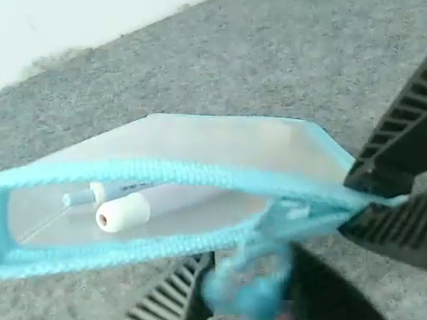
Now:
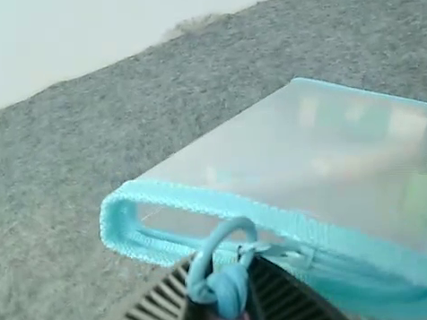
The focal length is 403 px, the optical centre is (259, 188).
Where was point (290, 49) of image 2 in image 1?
[155, 80]
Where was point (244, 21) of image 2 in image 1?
[108, 54]
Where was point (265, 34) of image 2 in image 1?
[130, 66]
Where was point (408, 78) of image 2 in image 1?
[268, 100]
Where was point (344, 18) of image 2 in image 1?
[206, 47]
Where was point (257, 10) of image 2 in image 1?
[120, 43]
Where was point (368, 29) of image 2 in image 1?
[230, 56]
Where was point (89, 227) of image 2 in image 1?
out of view
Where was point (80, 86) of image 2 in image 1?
out of view
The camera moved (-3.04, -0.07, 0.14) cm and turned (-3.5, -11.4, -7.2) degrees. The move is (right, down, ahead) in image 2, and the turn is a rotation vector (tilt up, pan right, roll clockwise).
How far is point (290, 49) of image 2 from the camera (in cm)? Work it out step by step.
Same point in image 1: (155, 80)
Lens distortion: small
Without the rotation = (155, 80) rotated by (3.5, 11.4, 7.2) degrees = (252, 49)
Parallax in x = 252 - 290 = -38 px
Pixels from centre = 252 - 259 = -7 px
Depth = (focal length * move right - pixels from centre * move ahead) / parallax = (403 * (-3.04) - (-7) * 0.14) / (-38) = (-1225.12 - (-0.98)) / (-38) = -1224.14 / (-38) = 32.2 cm
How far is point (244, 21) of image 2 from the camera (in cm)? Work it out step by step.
Same point in image 1: (108, 54)
Lens distortion: small
Without the rotation = (108, 54) rotated by (3.5, 11.4, 7.2) degrees = (210, 21)
Parallax in x = 210 - 244 = -34 px
Pixels from centre = 210 - 259 = -49 px
Depth = (focal length * move right - pixels from centre * move ahead) / parallax = (403 * (-3.04) - (-49) * 0.14) / (-34) = (-1225.12 - (-6.86)) / (-34) = -1218.26 / (-34) = 35.8 cm
